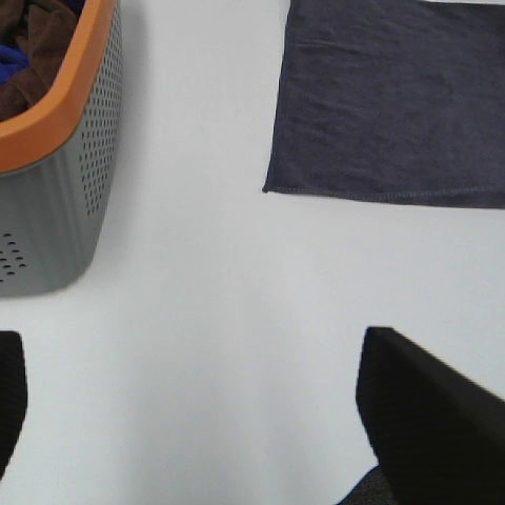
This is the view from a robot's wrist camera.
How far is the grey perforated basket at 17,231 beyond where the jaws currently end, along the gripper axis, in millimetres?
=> 191 mm
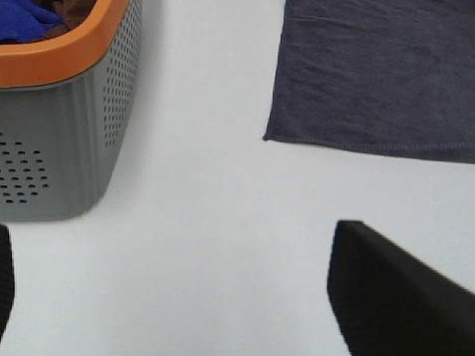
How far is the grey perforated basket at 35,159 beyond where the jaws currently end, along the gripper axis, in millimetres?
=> 214 mm
